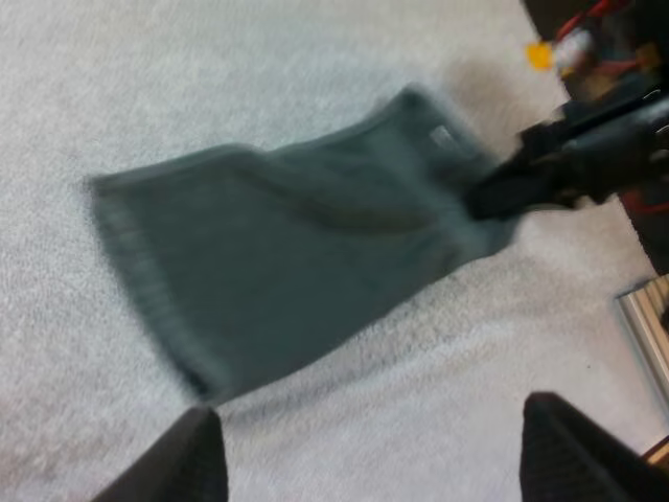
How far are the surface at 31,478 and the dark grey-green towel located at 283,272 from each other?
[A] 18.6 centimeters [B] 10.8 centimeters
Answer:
[A]
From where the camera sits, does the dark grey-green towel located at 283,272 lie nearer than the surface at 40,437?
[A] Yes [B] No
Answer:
[B]
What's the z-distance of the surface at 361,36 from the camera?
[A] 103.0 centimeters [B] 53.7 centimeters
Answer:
[B]
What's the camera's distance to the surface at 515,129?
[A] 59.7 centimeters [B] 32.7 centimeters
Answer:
[A]
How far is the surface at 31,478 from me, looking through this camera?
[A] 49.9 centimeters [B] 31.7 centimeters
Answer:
[B]
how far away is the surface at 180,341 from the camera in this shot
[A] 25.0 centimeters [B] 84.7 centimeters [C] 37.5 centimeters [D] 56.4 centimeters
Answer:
[C]
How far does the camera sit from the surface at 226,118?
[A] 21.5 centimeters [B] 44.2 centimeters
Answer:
[B]
